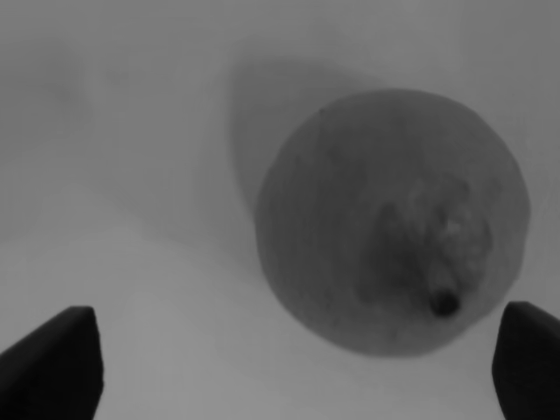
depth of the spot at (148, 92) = 18.7 centimeters
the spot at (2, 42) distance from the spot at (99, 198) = 6.7 centimeters
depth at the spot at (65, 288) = 18.9 centimeters
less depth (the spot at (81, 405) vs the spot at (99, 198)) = the spot at (81, 405)
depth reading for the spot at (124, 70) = 18.7 centimeters
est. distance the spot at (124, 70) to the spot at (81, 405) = 12.2 centimeters
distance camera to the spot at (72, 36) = 18.9 centimeters
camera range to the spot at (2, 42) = 19.1 centimeters
